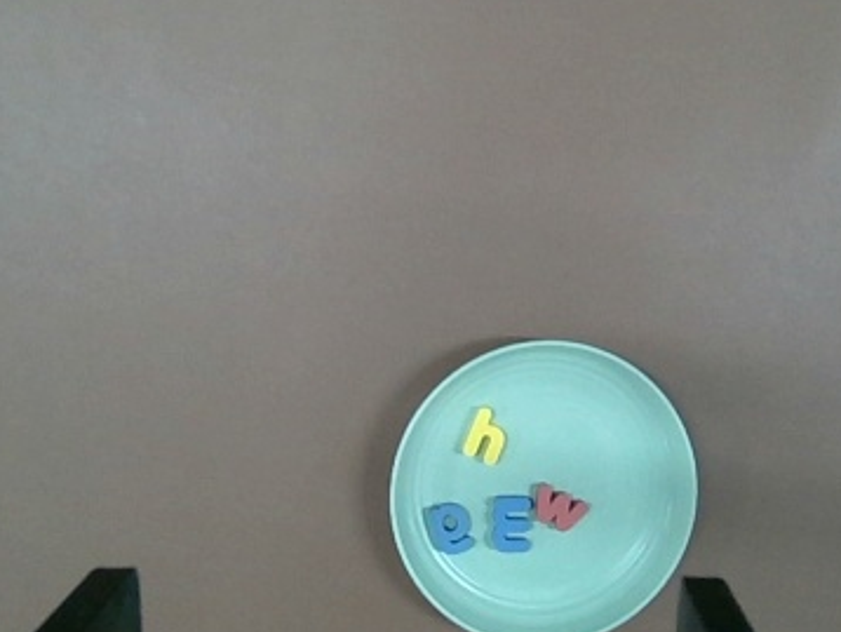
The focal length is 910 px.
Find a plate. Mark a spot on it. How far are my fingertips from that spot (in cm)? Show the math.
Where the fingertips would meet: at (410, 622), depth: about 16.4 cm
Plate: at (541, 503), depth: about 59.7 cm
Ahead = object depth - fingertip depth = 59.7 - 16.4 = 43.3 cm
Right of the fingertips: about 5.9 cm
Down from the fingertips: about 8.6 cm
Total distance = sqrt(ahead^2 + right^2 + down^2) = sqrt(43.3^2 + 5.9^2 + 8.6^2) = 44.5 cm
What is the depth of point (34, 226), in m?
0.567
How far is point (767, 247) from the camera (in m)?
0.619
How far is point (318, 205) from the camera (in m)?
0.586
